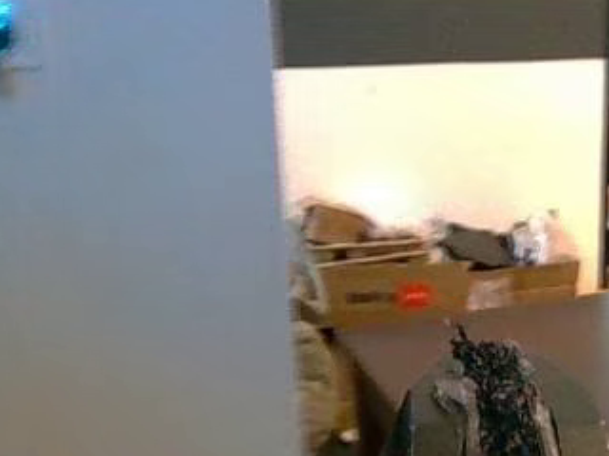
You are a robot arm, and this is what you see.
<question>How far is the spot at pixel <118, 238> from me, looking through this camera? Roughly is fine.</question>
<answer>From where the picture was taken, the spot at pixel <118, 238> is about 48 cm away.</answer>
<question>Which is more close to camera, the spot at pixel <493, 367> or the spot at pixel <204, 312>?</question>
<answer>Comparing how far the spot at pixel <493, 367> and the spot at pixel <204, 312> are from the camera, the nearer is the spot at pixel <493, 367>.</answer>
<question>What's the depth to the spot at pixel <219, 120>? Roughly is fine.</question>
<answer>The estimated depth of the spot at pixel <219, 120> from the camera is 48 cm.</answer>
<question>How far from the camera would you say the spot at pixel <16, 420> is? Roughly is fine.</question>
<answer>The spot at pixel <16, 420> lies at roughly 49 cm from the camera.</answer>
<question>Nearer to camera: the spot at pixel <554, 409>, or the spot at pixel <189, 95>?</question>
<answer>Comparing how far the spot at pixel <554, 409> and the spot at pixel <189, 95> are from the camera, the nearer is the spot at pixel <554, 409>.</answer>
